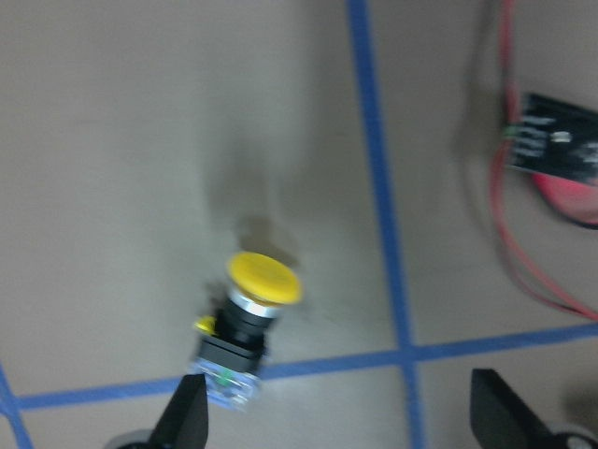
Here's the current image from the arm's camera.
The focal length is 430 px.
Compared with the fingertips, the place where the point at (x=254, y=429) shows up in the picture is lower.
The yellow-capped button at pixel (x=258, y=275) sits 3.5 inches from the gripper's fingertips.
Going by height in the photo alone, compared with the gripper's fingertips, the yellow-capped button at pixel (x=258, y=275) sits higher.
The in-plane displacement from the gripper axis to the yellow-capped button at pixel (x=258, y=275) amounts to 1.4 inches to the left and 0.9 inches up.
